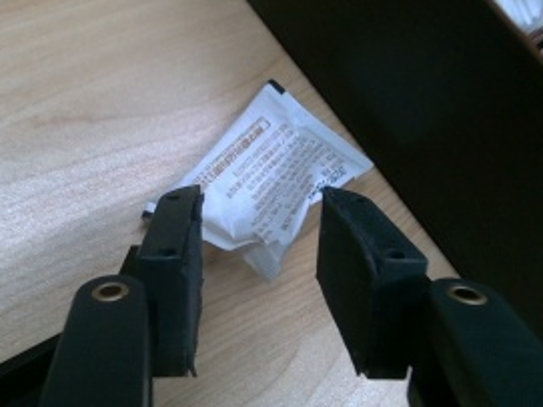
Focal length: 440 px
the dark brown compartment box at (435, 87) distance from viewpoint = 12.4 cm.
range to point (389, 187) = 15.5 cm.
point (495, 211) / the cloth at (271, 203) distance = Not in the image.
small white printed packet pixel = (265, 163)
